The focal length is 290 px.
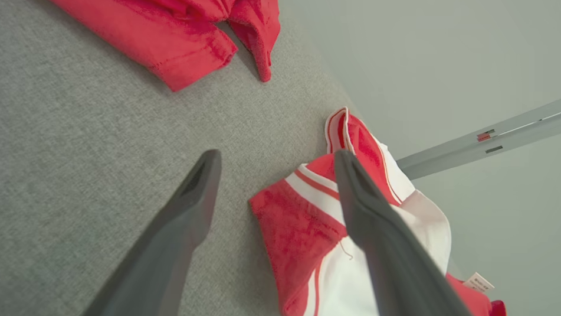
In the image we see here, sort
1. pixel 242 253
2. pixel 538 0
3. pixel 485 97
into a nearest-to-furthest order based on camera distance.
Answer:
1. pixel 242 253
2. pixel 538 0
3. pixel 485 97

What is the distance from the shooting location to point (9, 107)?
110 mm

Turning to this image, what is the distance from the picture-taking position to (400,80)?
0.659m

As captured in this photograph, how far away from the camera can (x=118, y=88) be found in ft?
0.482

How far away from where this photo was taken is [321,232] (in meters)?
0.153

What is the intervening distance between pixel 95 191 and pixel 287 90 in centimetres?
18.9

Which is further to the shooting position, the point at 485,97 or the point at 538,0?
the point at 485,97

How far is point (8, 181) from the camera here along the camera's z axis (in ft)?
0.342

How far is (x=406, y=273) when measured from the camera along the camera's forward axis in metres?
0.067

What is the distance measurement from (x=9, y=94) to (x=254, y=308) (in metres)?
0.158

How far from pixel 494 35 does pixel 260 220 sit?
63.7cm

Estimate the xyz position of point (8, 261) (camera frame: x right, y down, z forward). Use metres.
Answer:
(-0.100, 0.039, 0.099)

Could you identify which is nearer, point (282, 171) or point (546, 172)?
point (282, 171)

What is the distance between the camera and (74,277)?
0.111 metres

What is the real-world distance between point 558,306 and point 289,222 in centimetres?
109.2

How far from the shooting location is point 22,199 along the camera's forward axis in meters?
0.106

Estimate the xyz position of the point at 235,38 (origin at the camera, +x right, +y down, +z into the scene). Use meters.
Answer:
(-0.037, -0.101, 0.235)

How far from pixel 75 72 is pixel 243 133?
10.6 centimetres

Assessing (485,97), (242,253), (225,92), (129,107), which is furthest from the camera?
(485,97)

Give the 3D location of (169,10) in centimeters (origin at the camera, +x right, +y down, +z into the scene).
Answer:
(-7.1, -9.5, 17.6)

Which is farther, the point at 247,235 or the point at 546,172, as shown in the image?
the point at 546,172

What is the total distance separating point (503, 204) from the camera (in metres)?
0.736
